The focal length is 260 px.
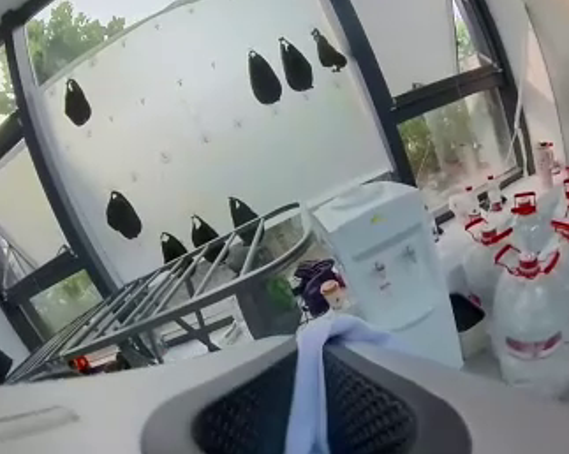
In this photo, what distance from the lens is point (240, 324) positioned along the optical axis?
52.20 inches

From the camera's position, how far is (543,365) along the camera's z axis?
63.7cm

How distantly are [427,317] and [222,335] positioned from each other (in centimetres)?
95.9

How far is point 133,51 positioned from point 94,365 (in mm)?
1861

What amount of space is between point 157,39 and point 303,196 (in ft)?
3.609

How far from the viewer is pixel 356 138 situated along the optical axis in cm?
128.3

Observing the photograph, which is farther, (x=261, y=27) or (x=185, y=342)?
(x=185, y=342)

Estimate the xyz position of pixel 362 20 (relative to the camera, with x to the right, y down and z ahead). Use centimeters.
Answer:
(37.9, -107.3, 111.2)

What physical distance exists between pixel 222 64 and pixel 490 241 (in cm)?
143.5

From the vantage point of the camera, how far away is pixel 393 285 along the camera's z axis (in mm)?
789

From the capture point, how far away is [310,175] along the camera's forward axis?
1.322m

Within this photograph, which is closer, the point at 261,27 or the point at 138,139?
the point at 261,27

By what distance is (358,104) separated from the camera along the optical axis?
1.236 m

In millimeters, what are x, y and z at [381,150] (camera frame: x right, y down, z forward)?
(501, -399, 1290)

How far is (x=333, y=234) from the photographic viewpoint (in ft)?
2.384

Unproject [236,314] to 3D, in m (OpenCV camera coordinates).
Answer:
(-0.254, 0.458, 1.381)

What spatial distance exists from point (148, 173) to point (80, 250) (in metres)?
0.560

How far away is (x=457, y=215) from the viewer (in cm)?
125.0

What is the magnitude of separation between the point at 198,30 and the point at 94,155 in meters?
0.829

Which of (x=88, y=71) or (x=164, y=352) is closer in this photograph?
(x=88, y=71)

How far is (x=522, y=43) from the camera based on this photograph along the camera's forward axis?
0.914 m
